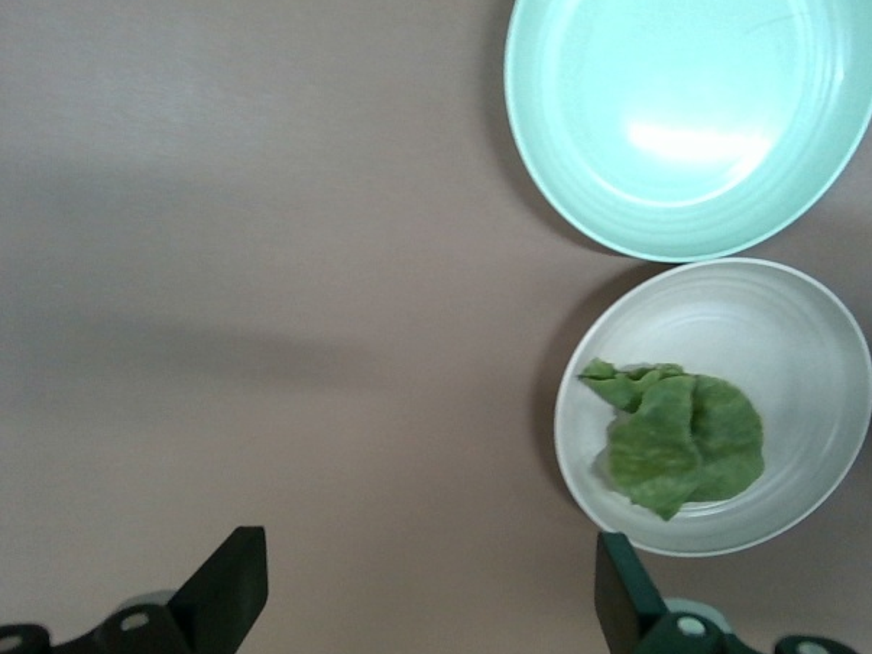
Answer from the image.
To line the gripper up with the plate seen at (683,122), it needs to move 0.13 metres right.
Moving straight along its axis, the tool tip reaches the level of the plate seen at (683,122) after 0.17 metres.
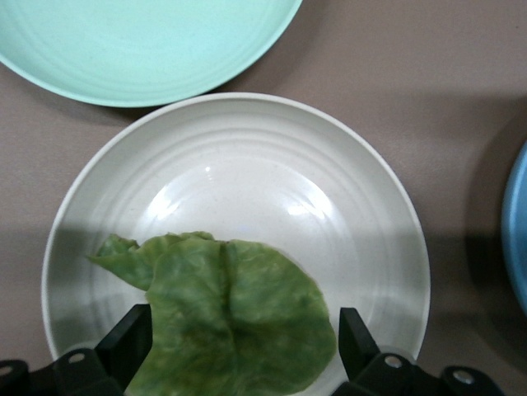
To line the gripper up with the blue plate seen at (515,202), it needs to move 0.15 metres right.
Moving straight along its axis, the tool tip reaches the level of the blue plate seen at (515,202) after 0.02 metres.
